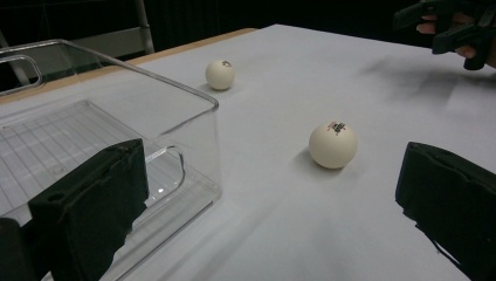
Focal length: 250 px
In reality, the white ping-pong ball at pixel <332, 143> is 38 mm wide.
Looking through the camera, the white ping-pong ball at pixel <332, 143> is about 201 mm away.
